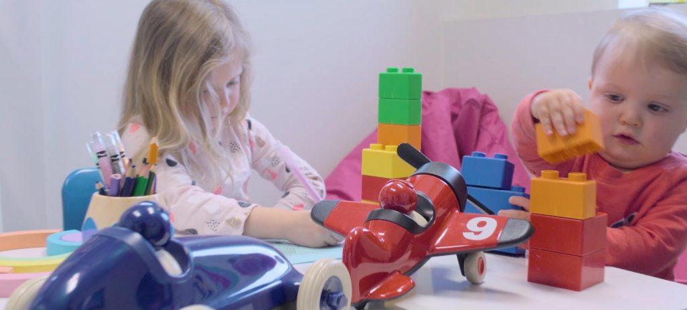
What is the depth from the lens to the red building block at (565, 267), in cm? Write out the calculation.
Edge pixels: (527, 268), (604, 271)
Real span across the line of sight ~ 7.6 cm
Span in the image = sqrt((604 - 527)**2 + (271 - 268)**2) = 77 px
Focal length ~ 690 px
Distance from the camera = focal length * real span / span in the image = 690 * 7.6 / 77 = 68.1 cm
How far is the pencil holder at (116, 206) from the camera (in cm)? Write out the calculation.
Edge pixels: (90, 198), (157, 200)
Real span across the line of sight ~ 6.6 cm
Span in the image = sqrt((157 - 90)**2 + (200 - 198)**2) = 67 px
Distance from the camera = focal length * real span / span in the image = 690 * 6.6 / 67 = 68.0 cm
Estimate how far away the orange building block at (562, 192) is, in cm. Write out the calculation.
Edge pixels: (530, 194), (596, 194)
Real span across the line of sight ~ 6.5 cm
Span in the image = 596 - 530 = 66 px
Distance from the camera = focal length * real span / span in the image = 690 * 6.5 / 66 = 68.0 cm
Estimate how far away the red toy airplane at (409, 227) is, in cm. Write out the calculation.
Edge pixels: (352, 305), (487, 208)
Real span across the line of sight ~ 15.3 cm
Span in the image = sqrt((487 - 352)**2 + (305 - 208)**2) = 166 px
Distance from the camera = focal length * real span / span in the image = 690 * 15.3 / 166 = 63.6 cm
